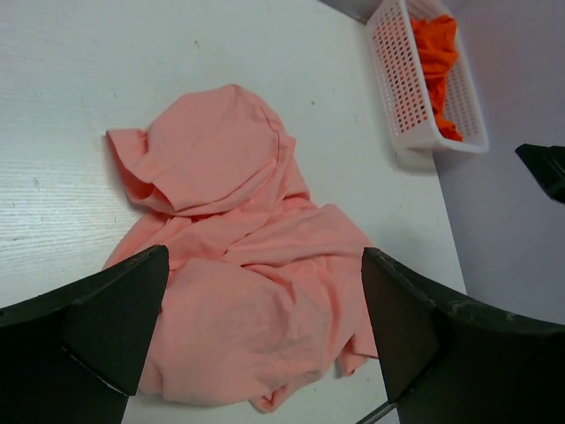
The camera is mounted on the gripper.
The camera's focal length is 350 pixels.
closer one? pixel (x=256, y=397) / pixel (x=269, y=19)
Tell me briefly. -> That's pixel (x=256, y=397).
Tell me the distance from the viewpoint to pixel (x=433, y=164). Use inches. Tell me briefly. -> Somewhere near 31.5in.
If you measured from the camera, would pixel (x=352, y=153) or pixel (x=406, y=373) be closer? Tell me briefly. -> Pixel (x=406, y=373) sits closer.
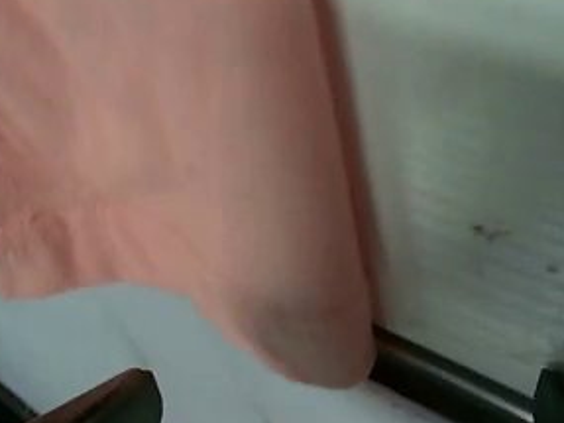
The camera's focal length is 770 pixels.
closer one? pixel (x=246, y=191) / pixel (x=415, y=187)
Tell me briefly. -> That's pixel (x=415, y=187).
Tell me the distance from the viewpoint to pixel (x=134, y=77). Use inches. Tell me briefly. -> Somewhere near 6.2in.
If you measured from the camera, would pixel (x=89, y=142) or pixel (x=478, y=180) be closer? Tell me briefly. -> Pixel (x=478, y=180) sits closer.
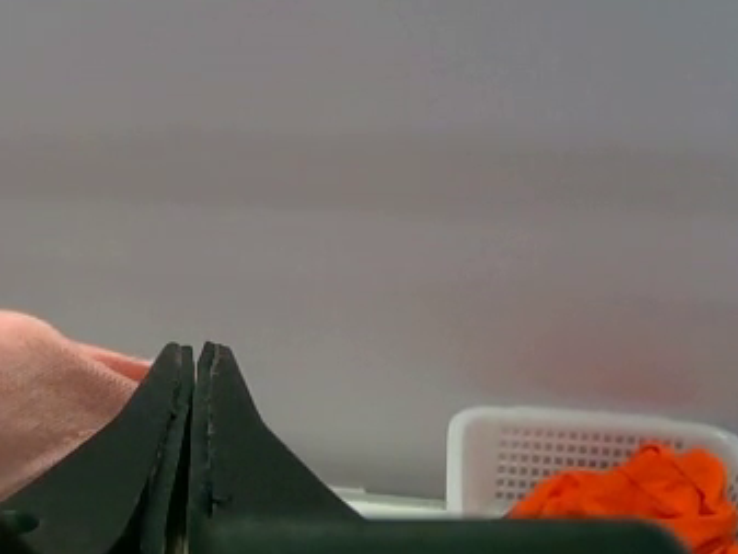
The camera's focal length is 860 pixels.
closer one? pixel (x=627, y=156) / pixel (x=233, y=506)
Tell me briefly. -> That's pixel (x=233, y=506).
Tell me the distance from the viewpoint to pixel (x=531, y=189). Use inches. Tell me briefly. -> Somewhere near 28.9in.
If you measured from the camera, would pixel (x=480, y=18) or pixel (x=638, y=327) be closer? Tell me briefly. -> Pixel (x=480, y=18) sits closer.
